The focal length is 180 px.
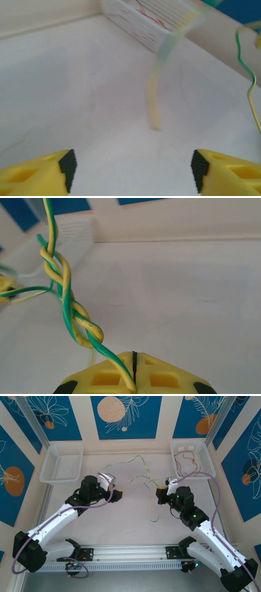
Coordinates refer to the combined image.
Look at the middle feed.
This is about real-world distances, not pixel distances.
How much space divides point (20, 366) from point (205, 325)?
0.448 m

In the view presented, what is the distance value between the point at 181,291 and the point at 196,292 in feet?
0.120

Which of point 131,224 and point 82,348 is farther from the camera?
point 131,224

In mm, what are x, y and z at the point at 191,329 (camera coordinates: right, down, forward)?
(124, 69, 362)

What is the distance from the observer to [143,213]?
0.597 metres

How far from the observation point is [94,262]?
666 mm

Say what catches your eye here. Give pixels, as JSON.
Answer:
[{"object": "twist", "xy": [68, 307]}]

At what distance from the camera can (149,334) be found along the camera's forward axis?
387mm

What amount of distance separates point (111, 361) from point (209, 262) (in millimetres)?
473

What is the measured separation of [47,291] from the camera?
620mm

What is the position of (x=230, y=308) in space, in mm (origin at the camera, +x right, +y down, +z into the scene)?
(206, 26, 365)

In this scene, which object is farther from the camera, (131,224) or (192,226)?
(131,224)

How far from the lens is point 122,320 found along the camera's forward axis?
1.431 feet

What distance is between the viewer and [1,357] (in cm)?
48.9

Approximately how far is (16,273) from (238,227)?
30.40 inches

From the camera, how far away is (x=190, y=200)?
501mm

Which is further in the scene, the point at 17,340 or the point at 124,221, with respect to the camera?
the point at 124,221

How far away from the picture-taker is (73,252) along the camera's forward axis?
641 millimetres
